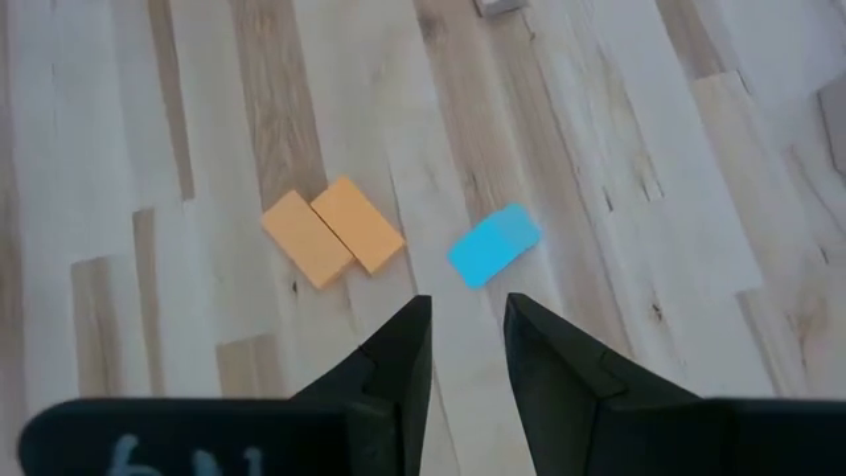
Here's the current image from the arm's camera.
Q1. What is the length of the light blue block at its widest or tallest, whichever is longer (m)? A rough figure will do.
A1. Somewhere around 0.06 m.

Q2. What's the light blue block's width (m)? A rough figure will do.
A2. Looks like 0.03 m.

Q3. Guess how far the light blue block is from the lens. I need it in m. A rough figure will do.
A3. That's 0.26 m.

